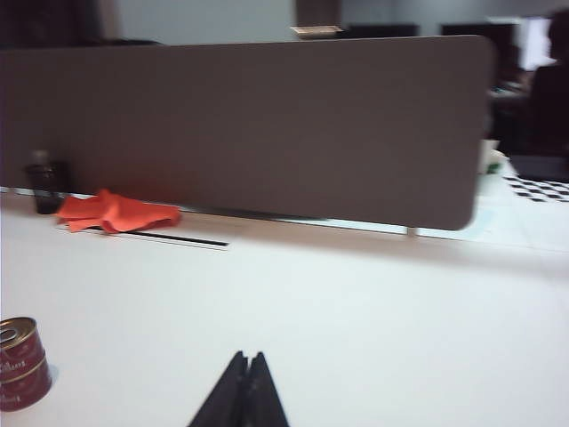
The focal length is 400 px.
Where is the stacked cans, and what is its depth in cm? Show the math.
Location: (20, 362)
Edge pixels: (26, 317), (26, 406)
Size in pixels = 406 - 317 = 89 px
Actual size ≈ 8.7 cm
Depth = focal length × actual size / size in pixels = 400 × 8.7 / 89 = 39.1 cm
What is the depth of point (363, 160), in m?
0.741
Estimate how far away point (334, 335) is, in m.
0.499
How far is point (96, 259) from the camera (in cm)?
70.5
